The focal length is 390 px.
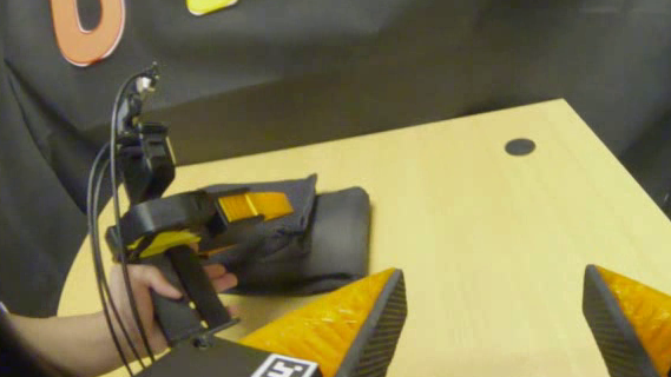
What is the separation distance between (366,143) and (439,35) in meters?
0.268

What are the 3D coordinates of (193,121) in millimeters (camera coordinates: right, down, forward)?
(-324, -141, 784)

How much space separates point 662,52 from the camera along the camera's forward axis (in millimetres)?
486

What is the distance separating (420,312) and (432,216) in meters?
0.169

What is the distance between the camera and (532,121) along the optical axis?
60.7 centimetres

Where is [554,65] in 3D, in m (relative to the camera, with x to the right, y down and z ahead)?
(0.406, -0.264, 0.587)

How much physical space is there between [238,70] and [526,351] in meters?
0.666

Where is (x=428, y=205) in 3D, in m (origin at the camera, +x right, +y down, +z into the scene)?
(0.131, 0.028, 0.525)

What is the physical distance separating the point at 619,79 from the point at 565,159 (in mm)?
295

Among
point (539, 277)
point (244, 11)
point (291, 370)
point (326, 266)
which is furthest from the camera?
point (244, 11)

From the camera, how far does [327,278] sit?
1.514 ft

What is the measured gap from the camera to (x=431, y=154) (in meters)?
0.626

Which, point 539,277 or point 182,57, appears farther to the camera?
point 182,57

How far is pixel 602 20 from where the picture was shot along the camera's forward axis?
0.499 metres

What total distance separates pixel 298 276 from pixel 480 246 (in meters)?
0.231

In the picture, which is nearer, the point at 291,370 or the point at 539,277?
the point at 291,370

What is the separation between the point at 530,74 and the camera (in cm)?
61.1

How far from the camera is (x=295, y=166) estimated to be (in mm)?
736

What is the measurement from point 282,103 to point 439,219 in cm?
40.1

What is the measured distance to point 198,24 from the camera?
622mm

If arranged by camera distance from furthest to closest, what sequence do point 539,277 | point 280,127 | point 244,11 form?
point 280,127 → point 244,11 → point 539,277

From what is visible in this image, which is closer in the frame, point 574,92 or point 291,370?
point 291,370

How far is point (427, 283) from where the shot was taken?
1.363 ft
